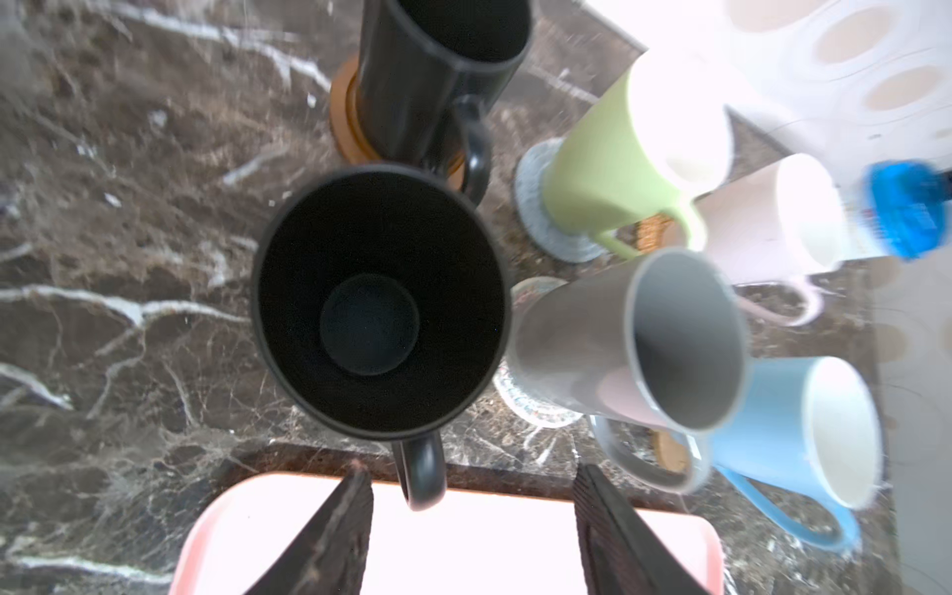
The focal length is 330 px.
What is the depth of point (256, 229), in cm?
19.9
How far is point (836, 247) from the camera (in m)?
0.24
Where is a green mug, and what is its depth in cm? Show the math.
Pixel: (618, 170)
Endpoints: (575, 124), (718, 186)
Size in pixels = sqrt((718 - 575)^2 + (186 - 124)^2) = 156 px
Actual size ≈ 9.2 cm
Distance from the camera = focal length * actual size / size in pixels = 330 * 9.2 / 156 = 19.5 cm
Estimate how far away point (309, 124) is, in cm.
22.0
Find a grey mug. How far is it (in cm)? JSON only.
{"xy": [566, 340], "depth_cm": 17.5}
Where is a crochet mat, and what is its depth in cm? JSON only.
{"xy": [531, 206], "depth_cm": 27.0}
